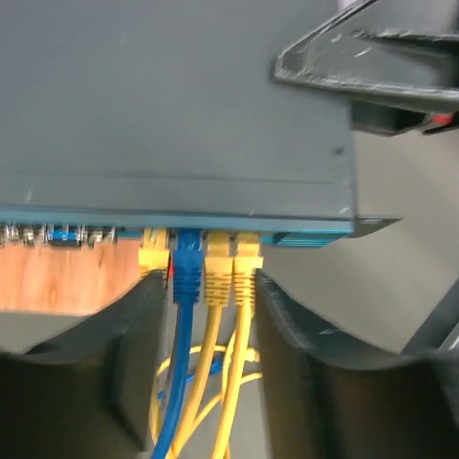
If this image were split down the middle into two tiles, which tile would lack the part of the wooden board located at 37,277, left or right? -> right
Mirror the photo across its vertical centre line. From the sockets located at 37,232, which way is the switch located at 123,96 now, left or right? -> left
If the sockets located at 37,232 slid steadily rightward across the picture while the switch located at 123,96 stayed put, would their side-to-side gap shrink at first? -> yes
Pulling a blind down over this picture from the top, which disappears first: the sockets located at 37,232 or the switch located at 123,96? -> the switch
For a person standing where the camera is and facing the same way, which hand, right or left, is farther from the wooden board located at 37,277? -> right
